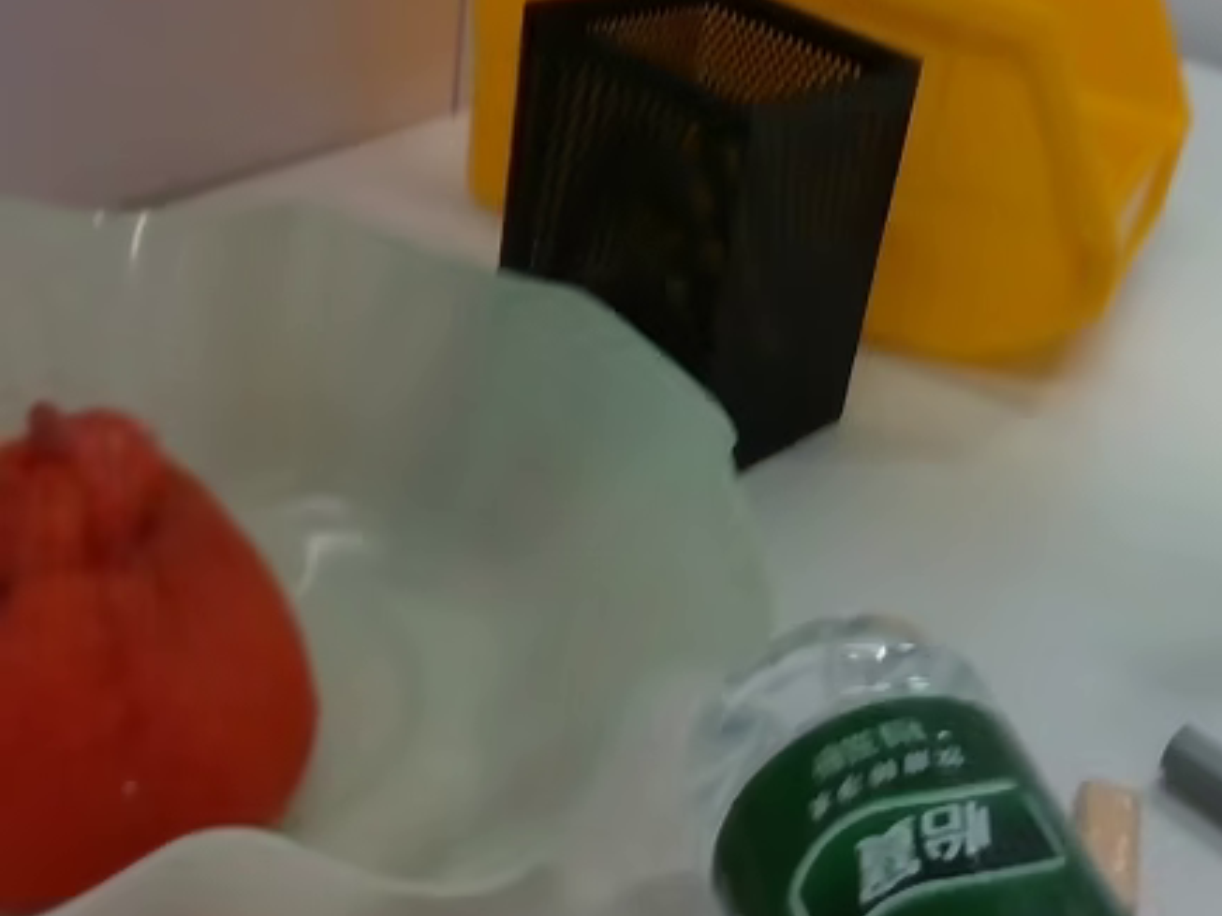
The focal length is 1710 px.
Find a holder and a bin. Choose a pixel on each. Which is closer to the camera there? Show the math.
Holder: at (712, 206), depth: about 39.7 cm
Bin: at (914, 40), depth: about 48.0 cm
Comparison: 39.7 < 48.0
Closer: holder
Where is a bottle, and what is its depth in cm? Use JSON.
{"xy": [931, 880], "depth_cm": 25.3}
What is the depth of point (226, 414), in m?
0.40
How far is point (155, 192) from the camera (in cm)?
51.8
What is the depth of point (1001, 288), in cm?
51.1
